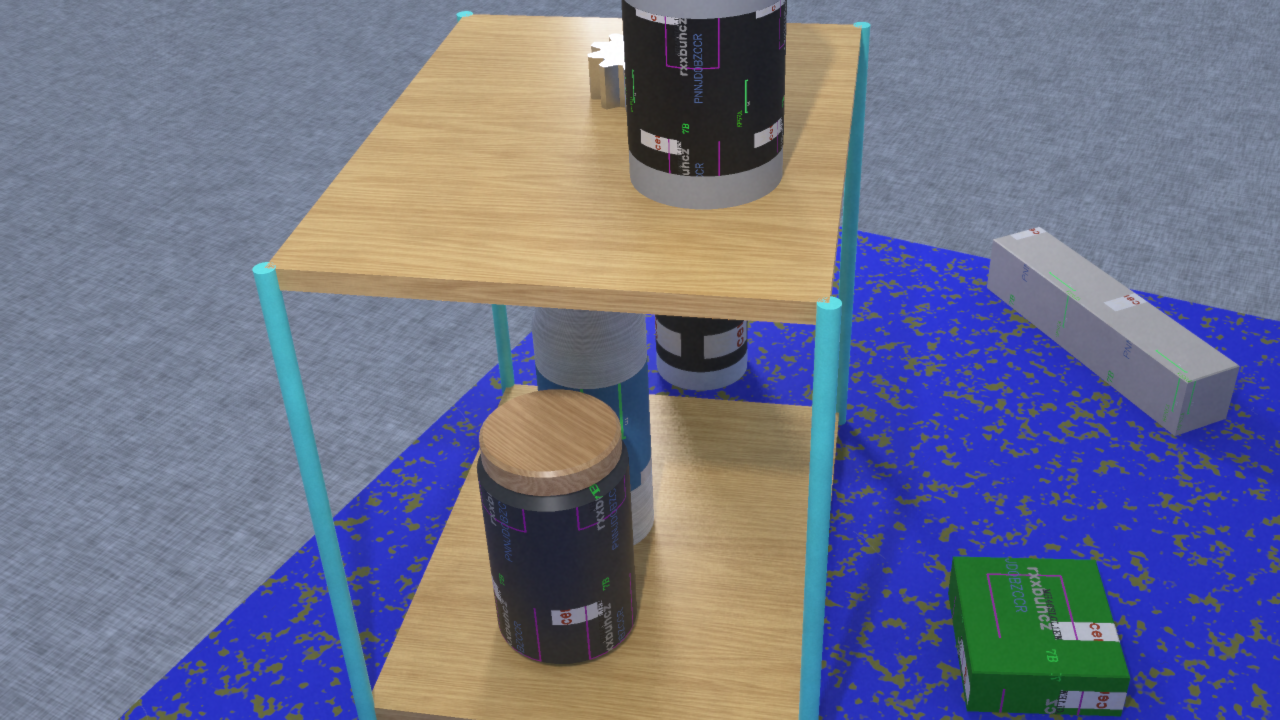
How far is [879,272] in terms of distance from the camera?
1011mm

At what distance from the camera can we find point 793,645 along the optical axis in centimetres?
69.1

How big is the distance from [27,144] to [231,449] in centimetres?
142.2

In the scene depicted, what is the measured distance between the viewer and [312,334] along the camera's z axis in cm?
241.7

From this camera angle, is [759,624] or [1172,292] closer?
[759,624]

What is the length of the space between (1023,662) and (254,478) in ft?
5.37

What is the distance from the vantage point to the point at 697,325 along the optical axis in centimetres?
86.6

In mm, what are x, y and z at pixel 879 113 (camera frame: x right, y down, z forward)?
(556, -572, 3098)

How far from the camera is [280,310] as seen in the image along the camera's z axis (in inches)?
20.92

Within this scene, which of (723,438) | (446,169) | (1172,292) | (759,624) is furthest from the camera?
(1172,292)

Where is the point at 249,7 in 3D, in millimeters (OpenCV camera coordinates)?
(-1128, -1018, 3856)

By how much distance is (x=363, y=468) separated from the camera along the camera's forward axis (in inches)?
82.42

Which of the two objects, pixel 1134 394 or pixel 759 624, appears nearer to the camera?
pixel 759 624

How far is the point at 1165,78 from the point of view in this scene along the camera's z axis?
125.94 inches

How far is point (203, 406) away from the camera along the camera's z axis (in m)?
2.25

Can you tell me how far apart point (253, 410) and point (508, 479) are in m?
1.71

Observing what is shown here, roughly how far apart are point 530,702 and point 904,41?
10.005 feet

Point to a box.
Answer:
[1036, 637]
